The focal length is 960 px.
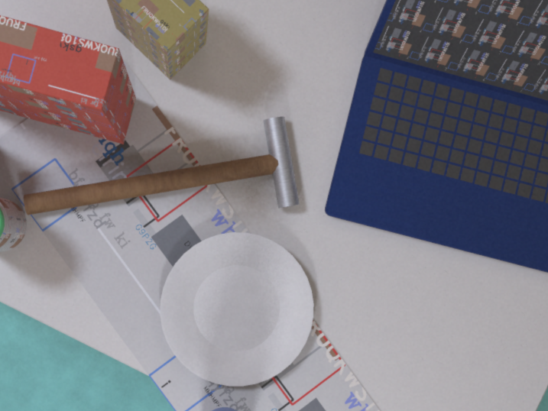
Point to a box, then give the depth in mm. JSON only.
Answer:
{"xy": [160, 22], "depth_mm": 1013}

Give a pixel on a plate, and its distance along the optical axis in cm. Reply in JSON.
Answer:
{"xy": [236, 309], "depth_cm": 118.0}

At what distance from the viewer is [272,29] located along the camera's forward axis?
120.4cm

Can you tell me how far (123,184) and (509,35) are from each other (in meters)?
0.494

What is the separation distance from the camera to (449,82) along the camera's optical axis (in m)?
1.210

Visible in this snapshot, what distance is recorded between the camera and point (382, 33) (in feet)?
3.826

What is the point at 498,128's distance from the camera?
1.213 m

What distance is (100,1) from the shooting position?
1186 millimetres

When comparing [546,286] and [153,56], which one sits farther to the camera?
[546,286]

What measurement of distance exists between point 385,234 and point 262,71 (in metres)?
0.257

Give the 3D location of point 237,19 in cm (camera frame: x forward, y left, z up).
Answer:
(120.1, 4.6, 23.3)

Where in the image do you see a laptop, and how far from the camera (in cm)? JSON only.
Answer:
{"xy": [469, 121], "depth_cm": 121.0}

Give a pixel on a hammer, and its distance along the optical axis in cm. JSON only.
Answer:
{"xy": [184, 178], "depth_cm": 116.0}

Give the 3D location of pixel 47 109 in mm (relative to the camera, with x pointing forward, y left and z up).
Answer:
(1005, 238, 101)

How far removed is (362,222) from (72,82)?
17.82 inches

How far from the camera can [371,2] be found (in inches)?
47.92

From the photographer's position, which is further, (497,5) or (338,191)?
(338,191)

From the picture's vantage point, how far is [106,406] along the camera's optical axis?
184.4 centimetres

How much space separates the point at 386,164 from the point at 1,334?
0.964 m

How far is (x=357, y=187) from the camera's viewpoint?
1.194 metres
